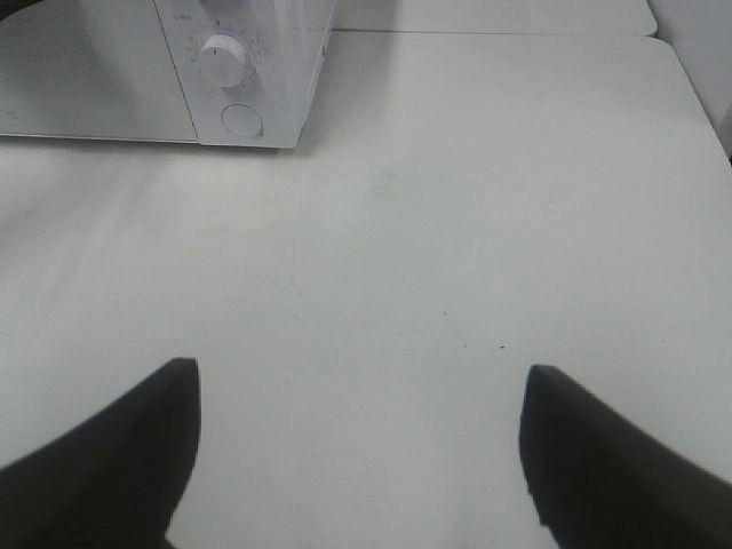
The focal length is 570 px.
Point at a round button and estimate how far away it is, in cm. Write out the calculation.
Position in the image: (243, 120)
Opposite edges: (222, 120), (261, 120)
Apparent size = 261 − 222 = 39 px
Real size ≈ 3.5 cm
Depth = focal length × real size / apparent size = 570 × 3.5 / 39 = 51.2 cm
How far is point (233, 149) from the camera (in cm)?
55.4
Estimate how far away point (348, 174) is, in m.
0.525
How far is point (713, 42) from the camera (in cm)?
57.1
